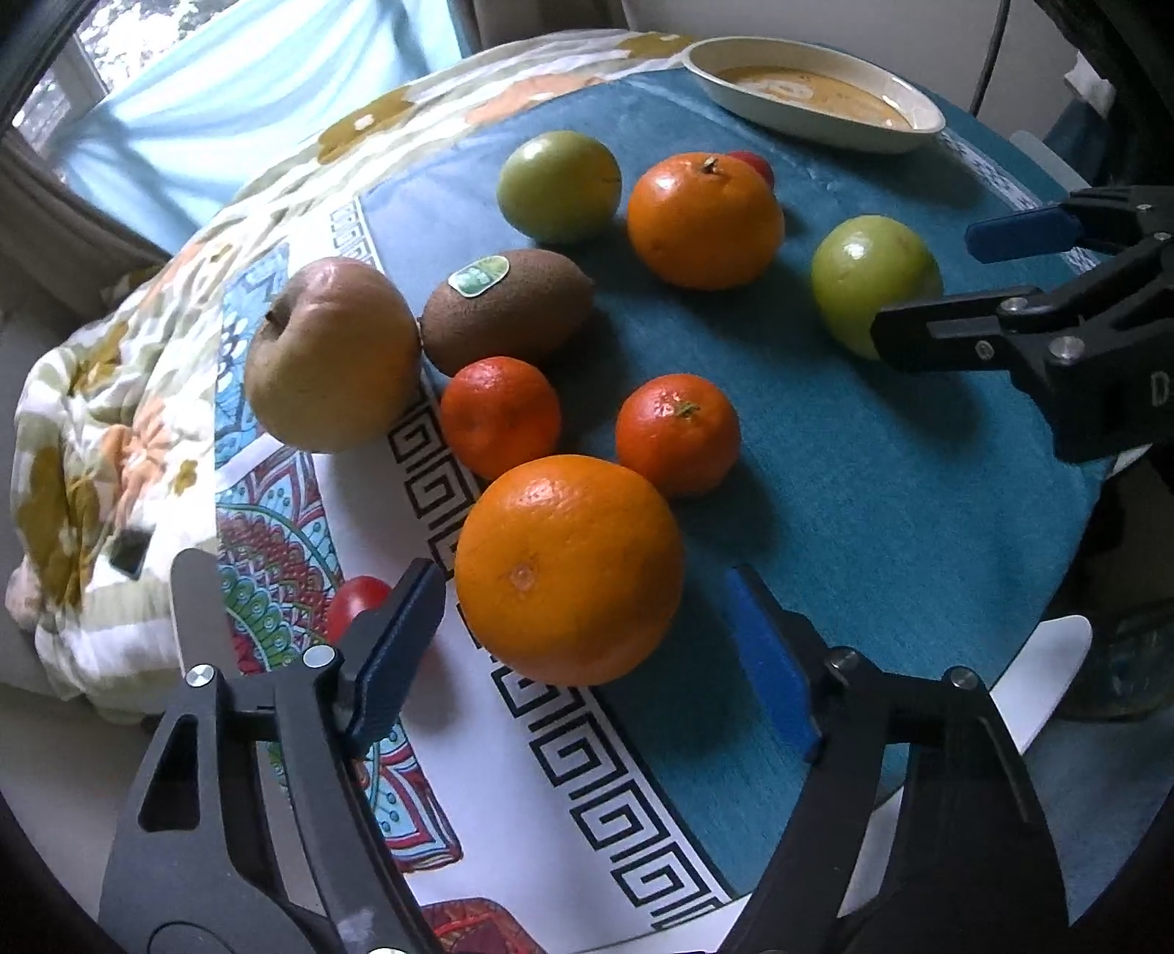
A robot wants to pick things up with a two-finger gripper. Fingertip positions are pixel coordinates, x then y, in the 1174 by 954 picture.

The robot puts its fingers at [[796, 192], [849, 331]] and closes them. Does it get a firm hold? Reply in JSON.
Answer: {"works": false, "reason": "misses"}

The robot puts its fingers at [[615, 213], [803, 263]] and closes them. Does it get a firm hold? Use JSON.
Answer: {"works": true}

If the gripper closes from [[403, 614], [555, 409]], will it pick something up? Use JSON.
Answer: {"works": false, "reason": "slips"}

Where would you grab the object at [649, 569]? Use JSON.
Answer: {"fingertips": [[491, 690], [663, 467]]}

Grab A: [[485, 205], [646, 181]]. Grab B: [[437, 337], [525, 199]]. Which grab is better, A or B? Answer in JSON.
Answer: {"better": "A", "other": "finger_hits_object"}

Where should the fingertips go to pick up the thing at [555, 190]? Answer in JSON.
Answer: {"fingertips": [[485, 217], [643, 189]]}

